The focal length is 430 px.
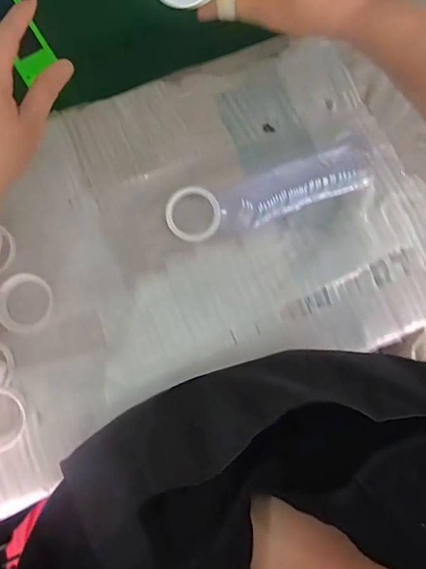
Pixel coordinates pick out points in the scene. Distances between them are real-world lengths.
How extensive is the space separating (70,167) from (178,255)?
14.1 centimetres

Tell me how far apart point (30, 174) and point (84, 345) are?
6.96 inches

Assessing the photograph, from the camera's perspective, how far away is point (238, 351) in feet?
1.381

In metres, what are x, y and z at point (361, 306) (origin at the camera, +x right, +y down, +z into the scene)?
(0.142, 0.017, 0.442)

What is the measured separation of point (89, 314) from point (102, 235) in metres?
0.078

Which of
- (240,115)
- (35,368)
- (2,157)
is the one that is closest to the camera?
(2,157)

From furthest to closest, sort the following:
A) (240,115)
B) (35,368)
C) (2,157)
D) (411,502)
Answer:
(240,115) > (35,368) > (2,157) > (411,502)

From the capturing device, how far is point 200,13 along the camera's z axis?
1.092ft

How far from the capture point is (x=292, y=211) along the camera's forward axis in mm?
446

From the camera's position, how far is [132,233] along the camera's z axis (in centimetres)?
42.1

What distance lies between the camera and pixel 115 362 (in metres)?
0.409

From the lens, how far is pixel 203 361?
41.6 cm

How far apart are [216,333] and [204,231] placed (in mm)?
98

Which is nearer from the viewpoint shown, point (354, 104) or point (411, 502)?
point (411, 502)

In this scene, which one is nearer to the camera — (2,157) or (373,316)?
(2,157)

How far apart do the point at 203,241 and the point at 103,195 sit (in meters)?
0.111

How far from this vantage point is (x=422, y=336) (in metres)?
0.531

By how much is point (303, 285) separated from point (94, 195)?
8.91 inches

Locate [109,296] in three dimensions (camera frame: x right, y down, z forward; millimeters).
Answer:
(-101, 10, 416)

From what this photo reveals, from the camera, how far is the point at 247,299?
432 mm

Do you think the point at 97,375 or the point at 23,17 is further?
the point at 97,375

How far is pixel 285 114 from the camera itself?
0.445 meters

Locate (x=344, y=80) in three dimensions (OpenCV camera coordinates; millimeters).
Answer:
(141, -220, 452)
